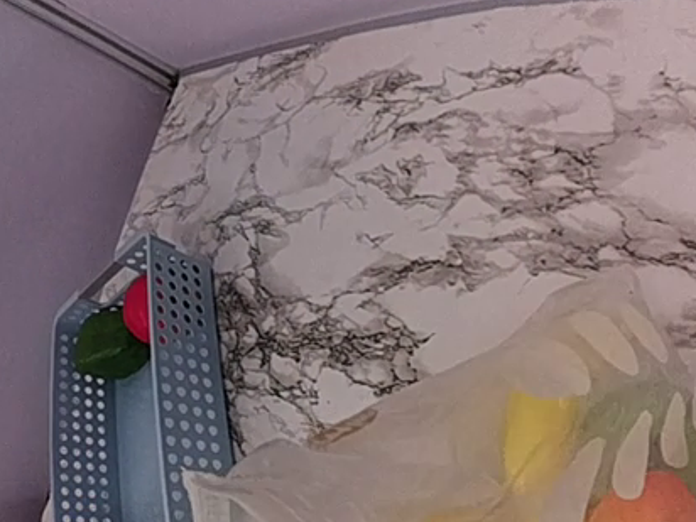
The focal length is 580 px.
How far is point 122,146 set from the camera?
82.0cm

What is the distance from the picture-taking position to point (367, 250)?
0.45 meters

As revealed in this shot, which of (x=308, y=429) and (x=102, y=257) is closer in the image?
(x=308, y=429)

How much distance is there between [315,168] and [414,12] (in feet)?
0.59

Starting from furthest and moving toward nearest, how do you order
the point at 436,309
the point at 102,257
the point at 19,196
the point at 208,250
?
the point at 102,257 → the point at 19,196 → the point at 208,250 → the point at 436,309

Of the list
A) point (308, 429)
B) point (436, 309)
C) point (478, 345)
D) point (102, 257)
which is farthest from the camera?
point (102, 257)

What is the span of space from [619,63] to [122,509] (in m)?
0.62

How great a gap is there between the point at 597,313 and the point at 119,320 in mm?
469

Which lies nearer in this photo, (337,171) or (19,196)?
(337,171)

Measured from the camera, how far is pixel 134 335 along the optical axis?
530 mm

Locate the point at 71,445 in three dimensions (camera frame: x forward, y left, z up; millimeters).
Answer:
(550, 294, -191)

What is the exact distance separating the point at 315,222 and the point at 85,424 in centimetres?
34.0

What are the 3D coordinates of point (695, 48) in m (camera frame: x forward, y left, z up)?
(0.327, -0.232, 0.147)

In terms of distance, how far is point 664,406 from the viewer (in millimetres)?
250

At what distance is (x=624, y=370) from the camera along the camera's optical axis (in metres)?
0.27

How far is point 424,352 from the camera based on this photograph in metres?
0.39

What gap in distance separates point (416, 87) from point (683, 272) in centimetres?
27.3

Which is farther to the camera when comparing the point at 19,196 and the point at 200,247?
the point at 19,196

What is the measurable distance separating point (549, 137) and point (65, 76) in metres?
0.68

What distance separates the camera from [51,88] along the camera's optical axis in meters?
0.73

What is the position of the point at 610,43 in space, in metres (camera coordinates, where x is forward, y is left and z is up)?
(0.372, -0.188, 0.159)

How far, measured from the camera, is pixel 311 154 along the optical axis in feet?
1.76

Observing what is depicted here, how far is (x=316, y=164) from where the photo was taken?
1.729ft
